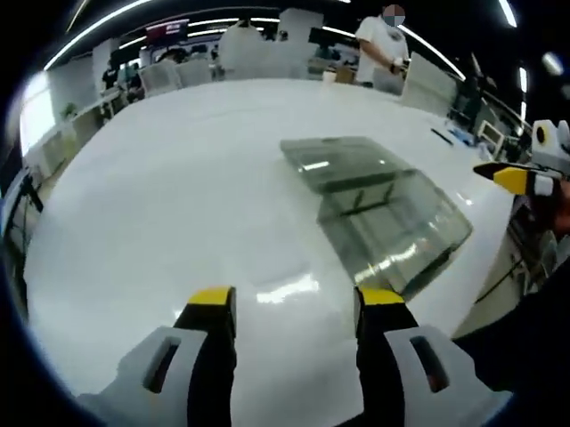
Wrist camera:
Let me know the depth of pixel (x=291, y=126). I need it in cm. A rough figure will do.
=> Around 38 cm.
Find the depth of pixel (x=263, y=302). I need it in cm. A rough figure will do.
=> Around 14 cm.
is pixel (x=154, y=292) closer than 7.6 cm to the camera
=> No.
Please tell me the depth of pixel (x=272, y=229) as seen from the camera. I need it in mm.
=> Around 191 mm.
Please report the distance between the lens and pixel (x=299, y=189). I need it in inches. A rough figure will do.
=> Around 9 in.
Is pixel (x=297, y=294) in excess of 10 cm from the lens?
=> Yes.
